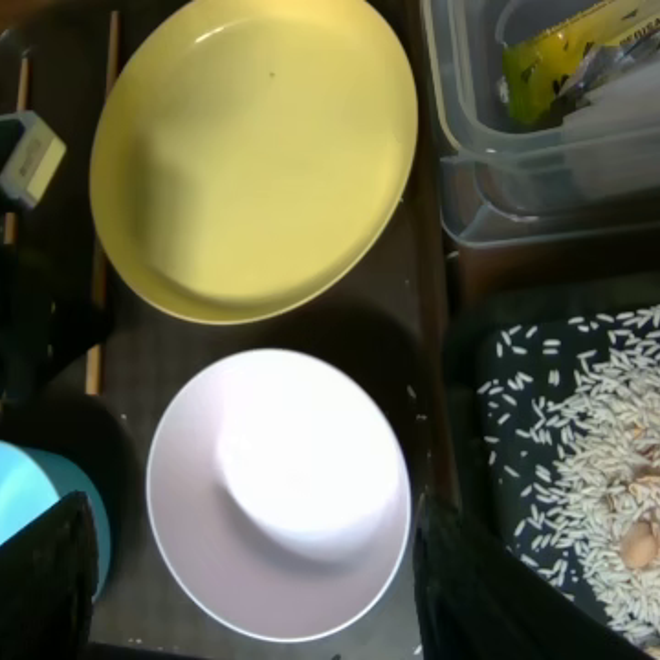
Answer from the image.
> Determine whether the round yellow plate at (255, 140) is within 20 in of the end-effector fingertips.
yes
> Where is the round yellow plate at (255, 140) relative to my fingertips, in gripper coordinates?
right by 0.1 in, up by 1.2 in and forward by 10.3 in
